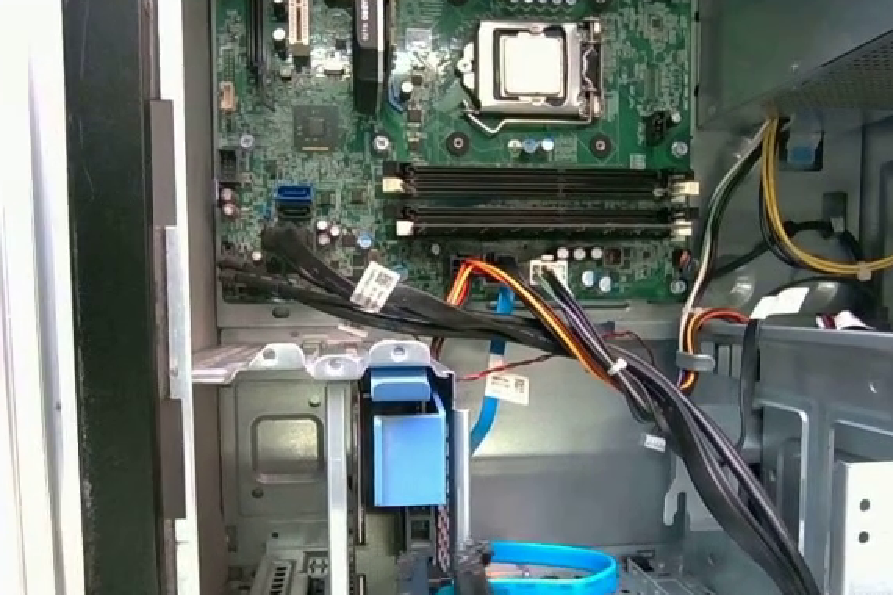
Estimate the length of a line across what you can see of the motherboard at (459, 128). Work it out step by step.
Actual size ≈ 24.3 cm
Edges: (216, 128), (688, 128)
Size in the image = 688 - 216 = 472 px
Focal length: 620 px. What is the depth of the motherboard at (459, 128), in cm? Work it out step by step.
Distance = focal length · actual size / size in the image = 620 · 24.3 / 472 = 31.9 cm
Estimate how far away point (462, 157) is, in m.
0.314
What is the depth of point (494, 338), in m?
0.269
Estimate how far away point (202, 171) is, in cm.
28.3
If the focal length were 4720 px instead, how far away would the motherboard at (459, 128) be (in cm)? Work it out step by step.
Distance = focal length · actual size / size in the image = 4720 · 24.3 / 472 = 243.0 cm
